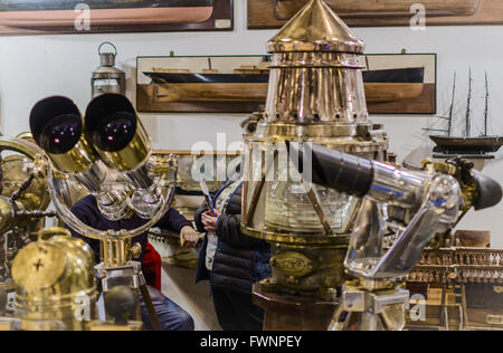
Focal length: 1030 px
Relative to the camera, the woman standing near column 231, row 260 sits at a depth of 4.43 meters.
